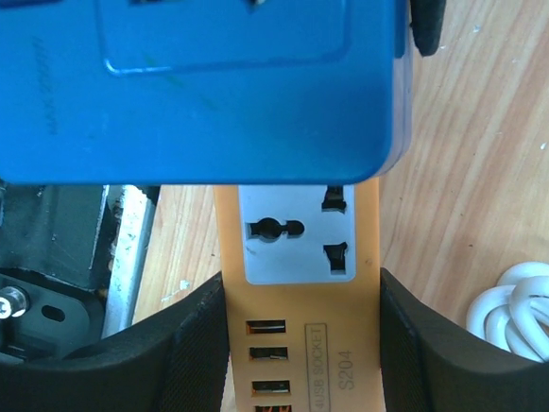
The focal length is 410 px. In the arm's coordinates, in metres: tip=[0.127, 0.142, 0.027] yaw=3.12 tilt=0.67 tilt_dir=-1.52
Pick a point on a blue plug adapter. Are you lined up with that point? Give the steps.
Blue plug adapter: at (135, 92)
Going straight down, the gripper lands at: (306, 277)
Offset right in the image ≈ -0.012 m
Offset up in the image ≈ 0.055 m
Image right, in the arm's axes = (cos(yaw), sin(yaw)) = (cos(3.12), sin(3.12)) = (-1.000, 0.022)
Image up, in the arm's axes = (-sin(yaw), cos(yaw)) = (-0.022, -1.000)
Move = offset right · image right + offset up · image up = -0.012 · (-1.000, 0.022) + 0.055 · (-0.022, -1.000) = (0.011, -0.055) m
Goal = tip + move = (0.127, 0.142) + (0.011, -0.055) = (0.138, 0.087) m
Length of the move = √(0.011² + (-0.055)²) = 0.056 m
Lined up (within 0.02 m)? 0.056 ≥ 0.02, so no
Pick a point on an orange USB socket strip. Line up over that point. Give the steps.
Orange USB socket strip: at (300, 231)
Going straight down, the gripper lands at: (306, 277)
Offset right in the image ≈ 0.001 m
Offset up in the image ≈ 0.022 m
Image right, in the arm's axes = (cos(yaw), sin(yaw)) = (cos(3.12), sin(3.12)) = (-1.000, 0.022)
Image up, in the arm's axes = (-sin(yaw), cos(yaw)) = (-0.022, -1.000)
Move = offset right · image right + offset up · image up = 0.001 · (-1.000, 0.022) + 0.022 · (-0.022, -1.000) = (-0.001, -0.022) m
Goal = tip + move = (0.127, 0.142) + (-0.001, -0.022) = (0.126, 0.120) m
Length of the move = √((-0.001)² + (-0.022)²) = 0.022 m
Lined up before moving (within 0.02 m)? 0.022 ≥ 0.02, so no
